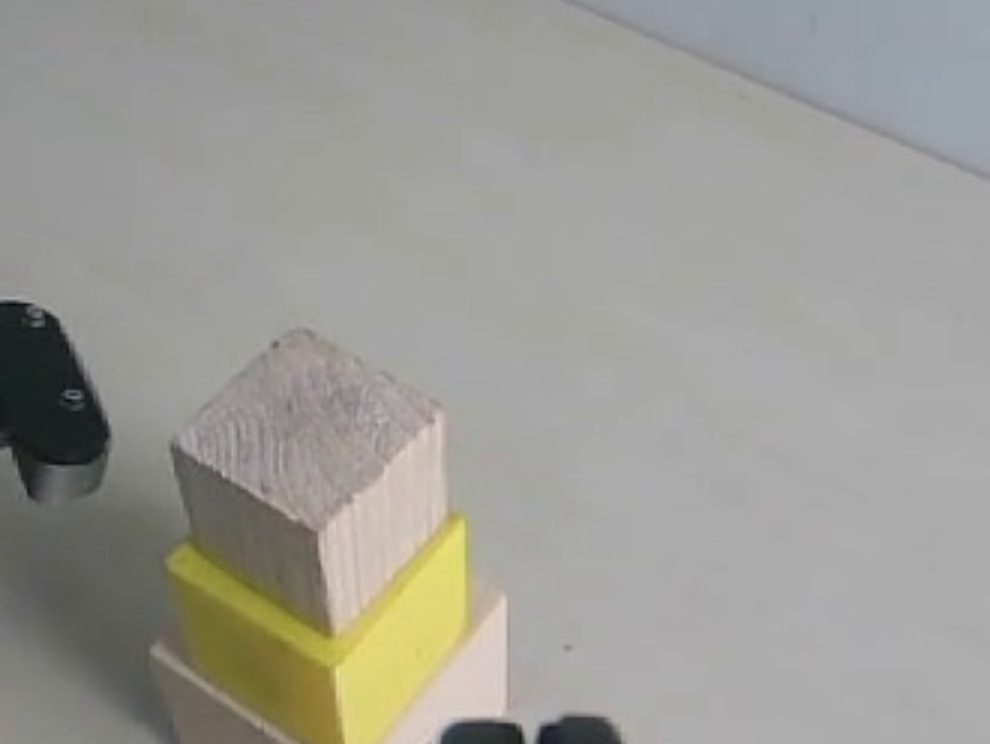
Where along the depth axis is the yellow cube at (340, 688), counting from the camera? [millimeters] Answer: 391 mm, roughly.
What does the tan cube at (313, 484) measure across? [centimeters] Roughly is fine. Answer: Just about 7 cm.
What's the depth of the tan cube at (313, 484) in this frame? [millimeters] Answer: Roughly 357 mm.
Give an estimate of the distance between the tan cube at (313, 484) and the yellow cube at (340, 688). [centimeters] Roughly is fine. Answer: About 7 cm, straight-line.
